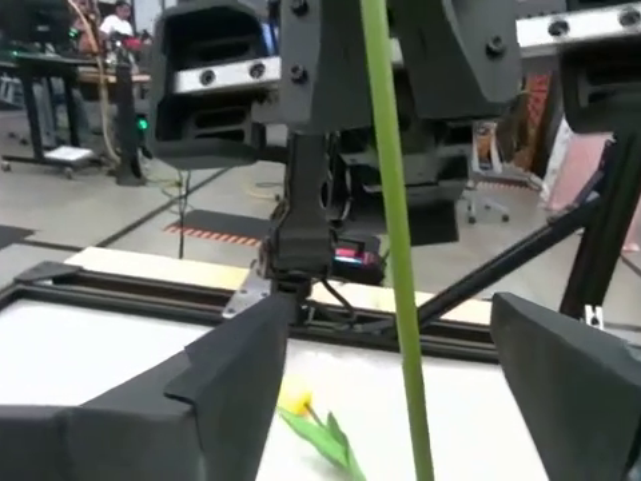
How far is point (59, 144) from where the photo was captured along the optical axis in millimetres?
4170

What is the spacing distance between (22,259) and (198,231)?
998mm

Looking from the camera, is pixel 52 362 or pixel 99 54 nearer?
pixel 52 362

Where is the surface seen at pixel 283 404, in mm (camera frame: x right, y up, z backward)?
(-37, -168, -445)

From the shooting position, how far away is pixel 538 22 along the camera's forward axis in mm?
134

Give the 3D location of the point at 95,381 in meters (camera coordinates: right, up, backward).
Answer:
(-0.240, -0.151, -0.475)

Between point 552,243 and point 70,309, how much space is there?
617mm

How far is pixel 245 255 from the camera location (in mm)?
2731

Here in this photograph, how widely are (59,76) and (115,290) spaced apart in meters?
3.909

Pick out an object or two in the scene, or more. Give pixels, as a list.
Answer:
- hanging green stem [395,254]

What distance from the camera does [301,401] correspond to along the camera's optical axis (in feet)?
1.457

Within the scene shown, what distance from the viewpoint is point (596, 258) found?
475mm

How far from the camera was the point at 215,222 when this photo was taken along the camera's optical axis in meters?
3.222

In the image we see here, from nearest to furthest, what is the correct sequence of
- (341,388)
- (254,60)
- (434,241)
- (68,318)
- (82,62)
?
1. (254,60)
2. (434,241)
3. (341,388)
4. (68,318)
5. (82,62)

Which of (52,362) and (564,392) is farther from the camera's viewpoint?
(52,362)

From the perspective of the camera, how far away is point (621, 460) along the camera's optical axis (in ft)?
0.195

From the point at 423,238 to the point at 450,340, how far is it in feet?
1.194

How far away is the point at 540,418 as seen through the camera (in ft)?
0.267
